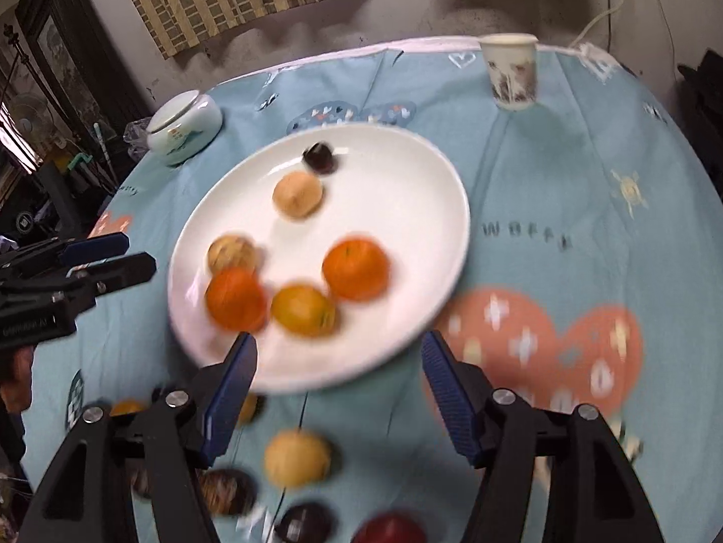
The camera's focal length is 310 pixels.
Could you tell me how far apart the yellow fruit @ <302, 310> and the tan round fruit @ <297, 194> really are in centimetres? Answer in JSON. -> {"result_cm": 11.4}
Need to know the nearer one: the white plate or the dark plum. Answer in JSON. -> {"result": "white plate"}
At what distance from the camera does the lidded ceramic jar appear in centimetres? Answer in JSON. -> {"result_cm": 39.8}
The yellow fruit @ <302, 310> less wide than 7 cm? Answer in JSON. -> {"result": true}
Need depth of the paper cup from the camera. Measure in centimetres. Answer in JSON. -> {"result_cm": 24.6}
